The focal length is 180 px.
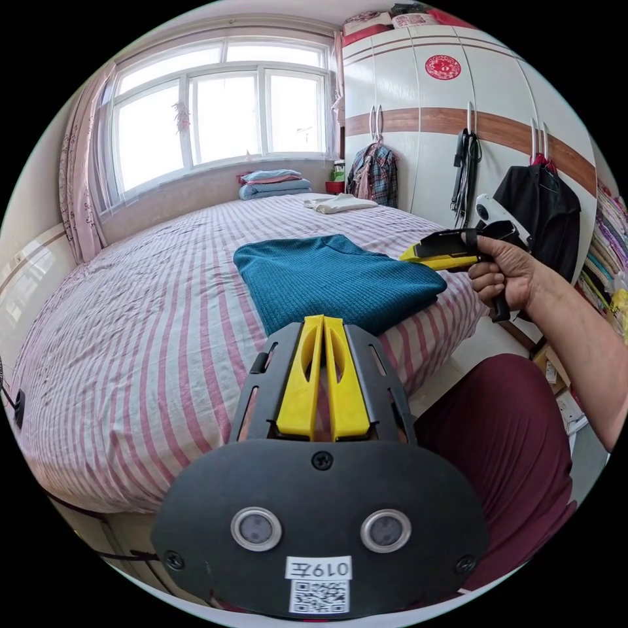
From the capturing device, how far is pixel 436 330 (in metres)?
0.39

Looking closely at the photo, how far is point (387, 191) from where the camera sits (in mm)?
1898

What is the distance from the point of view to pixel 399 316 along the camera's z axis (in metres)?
0.33

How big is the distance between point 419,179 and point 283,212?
5.846 ft

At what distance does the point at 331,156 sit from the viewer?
2.66 meters

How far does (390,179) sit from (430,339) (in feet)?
7.80

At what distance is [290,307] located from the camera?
0.31 meters

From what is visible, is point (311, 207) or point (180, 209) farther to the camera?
point (180, 209)

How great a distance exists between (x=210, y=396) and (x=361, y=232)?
0.83m

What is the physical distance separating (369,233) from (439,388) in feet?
3.92

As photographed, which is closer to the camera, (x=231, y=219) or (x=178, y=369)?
(x=178, y=369)

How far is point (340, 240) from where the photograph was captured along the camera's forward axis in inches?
21.69

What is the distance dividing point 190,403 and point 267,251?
0.47m

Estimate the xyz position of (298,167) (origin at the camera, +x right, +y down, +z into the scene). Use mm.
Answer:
(-306, -2499, 2463)

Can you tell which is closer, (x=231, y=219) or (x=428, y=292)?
(x=428, y=292)

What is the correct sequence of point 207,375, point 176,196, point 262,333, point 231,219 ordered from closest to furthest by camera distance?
point 207,375 < point 262,333 < point 231,219 < point 176,196

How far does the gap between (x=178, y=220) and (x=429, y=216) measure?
118.88 inches

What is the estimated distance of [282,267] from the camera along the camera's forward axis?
16.43 inches

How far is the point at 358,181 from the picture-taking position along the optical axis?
2058 mm

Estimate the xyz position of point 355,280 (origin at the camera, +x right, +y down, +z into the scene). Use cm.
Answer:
(7.4, -7.2, 34.7)

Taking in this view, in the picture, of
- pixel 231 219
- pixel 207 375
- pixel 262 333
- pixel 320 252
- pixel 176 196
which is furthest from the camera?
pixel 176 196

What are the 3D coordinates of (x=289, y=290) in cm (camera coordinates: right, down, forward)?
(-5.1, -5.1, 33.8)

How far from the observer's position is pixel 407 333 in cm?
35.1
